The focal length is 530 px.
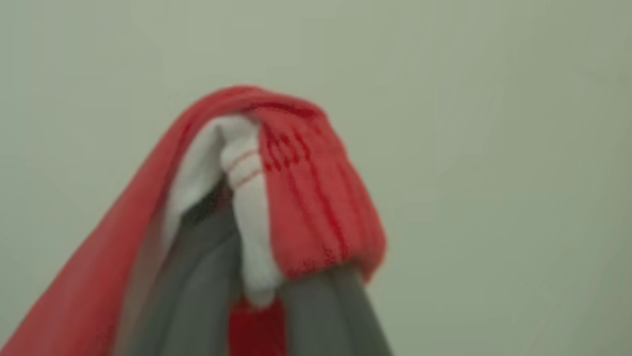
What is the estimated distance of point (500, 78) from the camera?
54.5 centimetres

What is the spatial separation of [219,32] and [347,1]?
118 millimetres

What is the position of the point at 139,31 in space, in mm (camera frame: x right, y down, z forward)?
(-150, -125, 430)

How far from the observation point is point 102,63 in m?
0.429

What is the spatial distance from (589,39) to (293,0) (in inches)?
12.05

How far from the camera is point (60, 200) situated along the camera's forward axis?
45.5cm

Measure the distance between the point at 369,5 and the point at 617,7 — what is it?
0.844ft

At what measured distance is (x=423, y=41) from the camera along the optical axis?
1.666 feet

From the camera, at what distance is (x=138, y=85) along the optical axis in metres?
0.443

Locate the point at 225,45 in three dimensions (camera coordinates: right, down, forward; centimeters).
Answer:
(-7.9, -11.6, 45.3)

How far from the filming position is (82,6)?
1.346 feet

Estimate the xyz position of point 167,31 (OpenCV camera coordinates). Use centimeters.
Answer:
(-12.7, -12.6, 43.6)

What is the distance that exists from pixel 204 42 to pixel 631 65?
43.7 centimetres

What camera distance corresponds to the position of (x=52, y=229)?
0.463 m

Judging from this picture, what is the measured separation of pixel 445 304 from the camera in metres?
0.629

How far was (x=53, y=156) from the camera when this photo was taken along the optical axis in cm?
44.1
